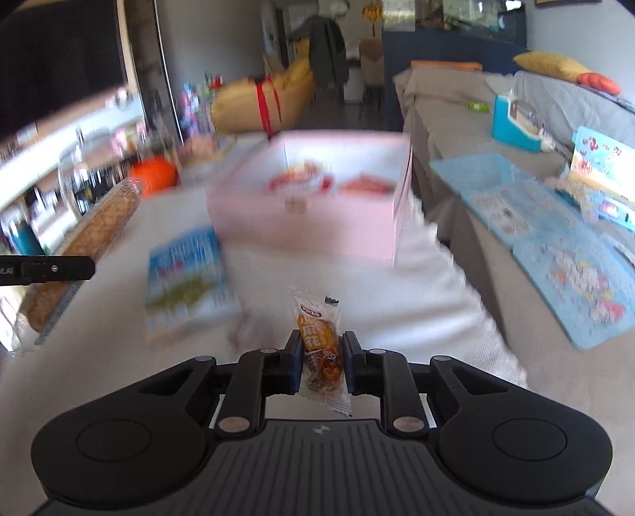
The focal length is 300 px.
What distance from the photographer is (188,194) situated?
1.484ft

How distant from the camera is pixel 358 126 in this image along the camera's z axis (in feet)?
8.266

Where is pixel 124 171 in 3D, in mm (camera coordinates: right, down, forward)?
(-579, -282, 690)

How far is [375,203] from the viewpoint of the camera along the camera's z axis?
0.236 meters

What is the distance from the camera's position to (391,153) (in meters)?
0.385

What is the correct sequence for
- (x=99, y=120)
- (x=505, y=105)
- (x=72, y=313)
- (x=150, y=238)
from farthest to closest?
1. (x=99, y=120)
2. (x=505, y=105)
3. (x=150, y=238)
4. (x=72, y=313)

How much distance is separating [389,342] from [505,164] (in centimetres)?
68.7

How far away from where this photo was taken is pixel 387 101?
5.438 ft

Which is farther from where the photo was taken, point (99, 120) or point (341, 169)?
point (99, 120)

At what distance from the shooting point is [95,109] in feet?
4.904

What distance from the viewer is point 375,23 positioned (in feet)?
11.904

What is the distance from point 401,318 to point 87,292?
1.194 feet

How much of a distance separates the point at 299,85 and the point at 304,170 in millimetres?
1586

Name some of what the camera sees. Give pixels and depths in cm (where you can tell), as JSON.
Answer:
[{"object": "cracker pack", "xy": [95, 230]}, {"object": "blue seaweed snack bag", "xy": [187, 285], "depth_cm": 24.9}, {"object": "small orange snack packet", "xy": [320, 337], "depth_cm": 12.9}, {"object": "pink box", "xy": [314, 214], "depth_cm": 26.2}]

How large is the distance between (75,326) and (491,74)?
1.946 meters

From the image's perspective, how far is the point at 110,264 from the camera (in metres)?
0.325

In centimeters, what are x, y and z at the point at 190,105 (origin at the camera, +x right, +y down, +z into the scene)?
(-150.0, -185.2, 276.5)

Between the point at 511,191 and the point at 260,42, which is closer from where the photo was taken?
the point at 511,191
